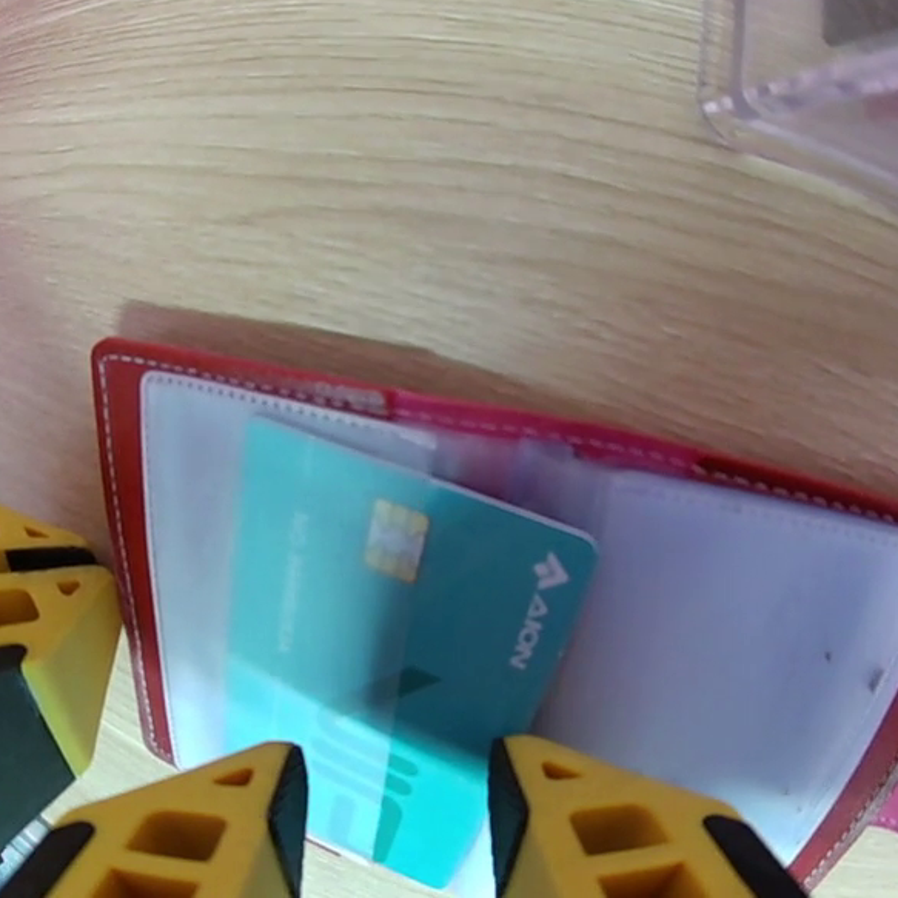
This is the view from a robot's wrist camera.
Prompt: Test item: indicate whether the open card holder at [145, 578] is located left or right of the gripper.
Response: Left for the open card holder at [145, 578].

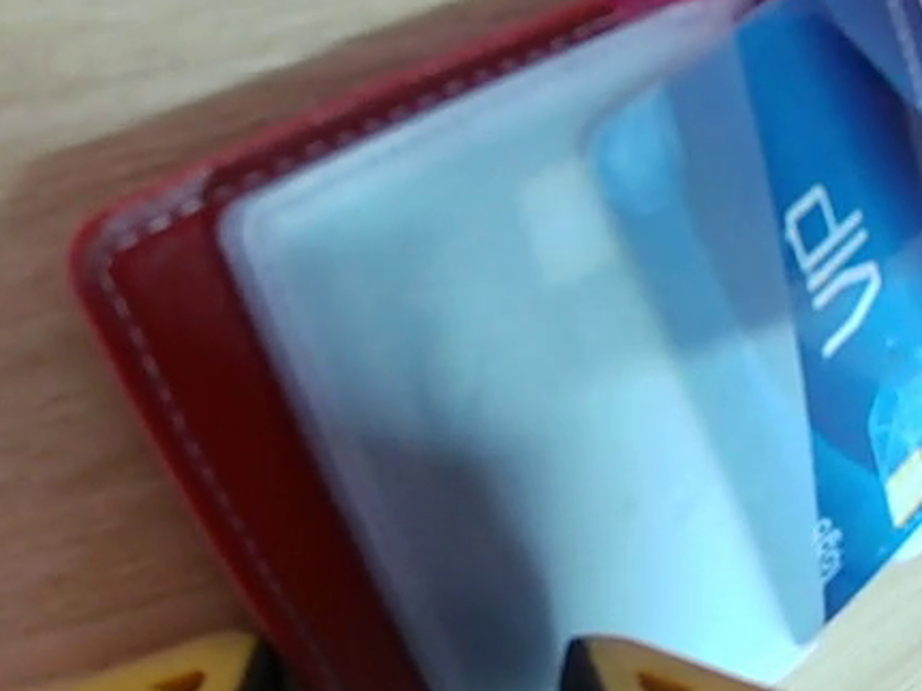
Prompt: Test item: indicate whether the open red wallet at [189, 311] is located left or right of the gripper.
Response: Left for the open red wallet at [189, 311].

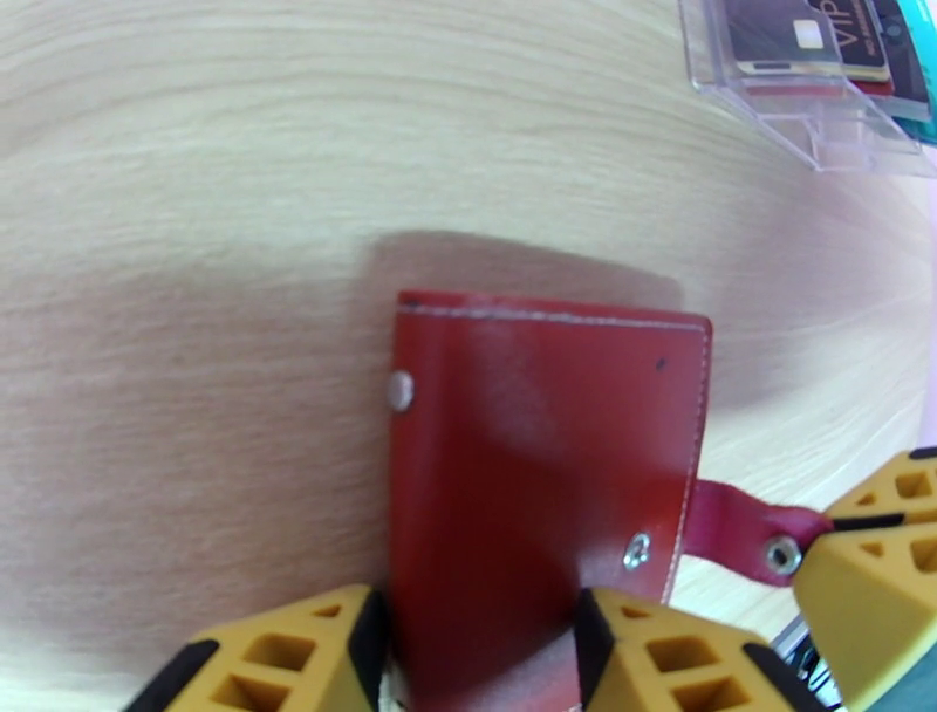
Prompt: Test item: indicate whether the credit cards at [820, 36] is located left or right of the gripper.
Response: Right for the credit cards at [820, 36].

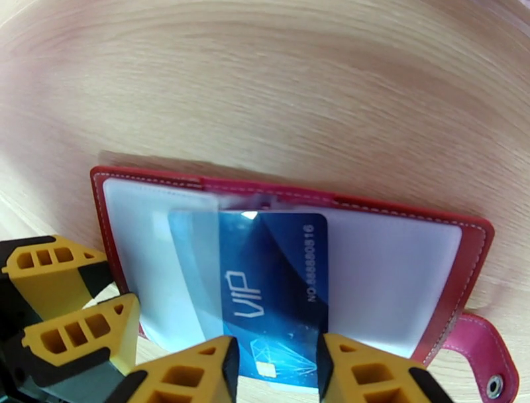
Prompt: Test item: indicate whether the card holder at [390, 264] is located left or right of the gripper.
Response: Right for the card holder at [390, 264].

